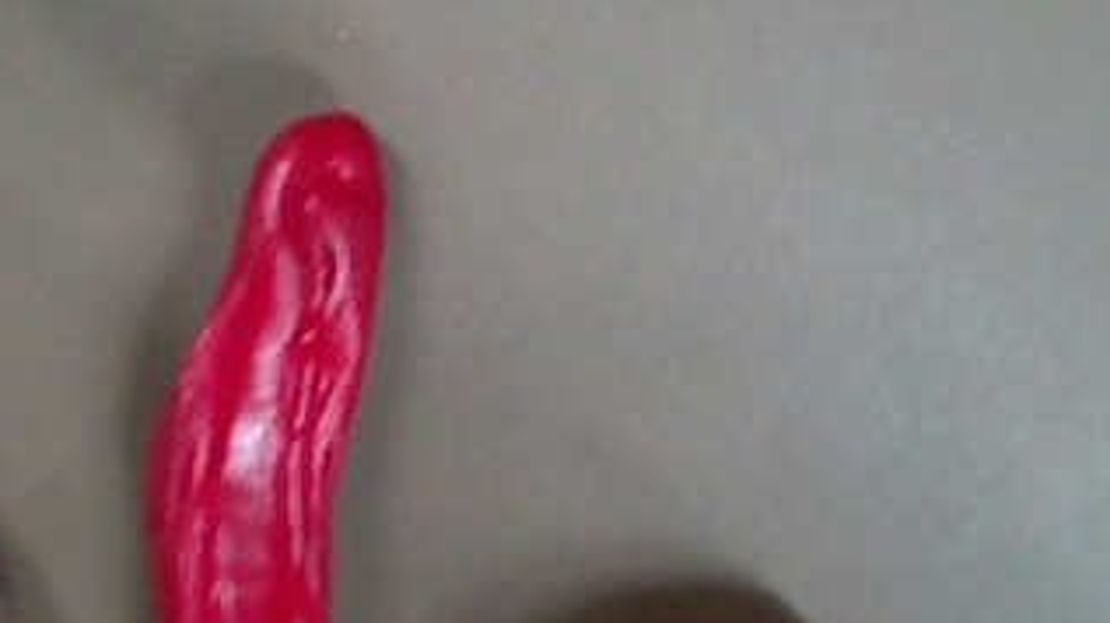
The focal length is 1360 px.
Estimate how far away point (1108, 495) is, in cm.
29.7
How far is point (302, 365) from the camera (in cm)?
25.7
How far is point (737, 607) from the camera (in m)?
0.303
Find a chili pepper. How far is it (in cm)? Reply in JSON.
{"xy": [250, 439], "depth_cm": 25.6}
